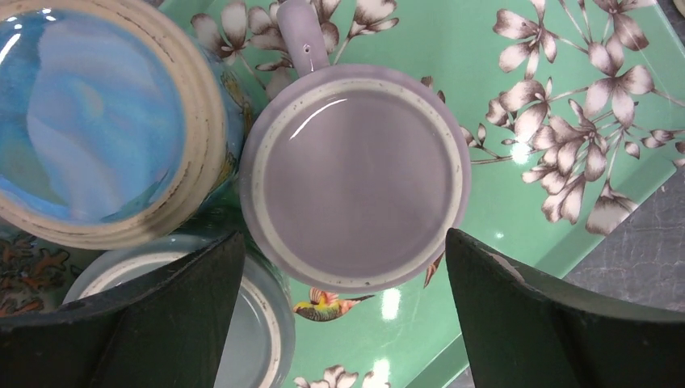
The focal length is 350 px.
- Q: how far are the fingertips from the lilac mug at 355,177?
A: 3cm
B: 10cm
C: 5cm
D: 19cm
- A: 3cm
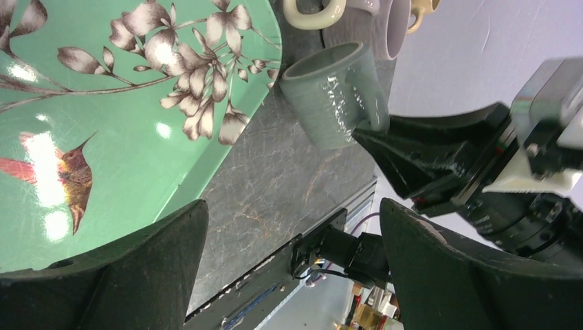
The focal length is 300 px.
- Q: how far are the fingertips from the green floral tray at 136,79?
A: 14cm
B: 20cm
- A: 14cm
